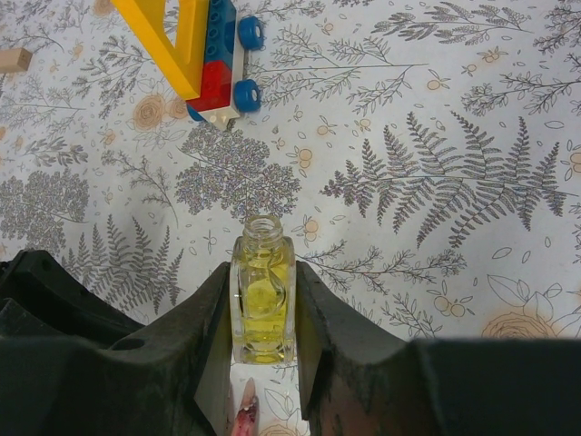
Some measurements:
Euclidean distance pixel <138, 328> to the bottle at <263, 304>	18 cm
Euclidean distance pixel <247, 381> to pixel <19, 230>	31 cm
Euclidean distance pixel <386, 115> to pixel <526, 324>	17 cm
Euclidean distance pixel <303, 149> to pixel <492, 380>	30 cm
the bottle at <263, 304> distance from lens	12 cm
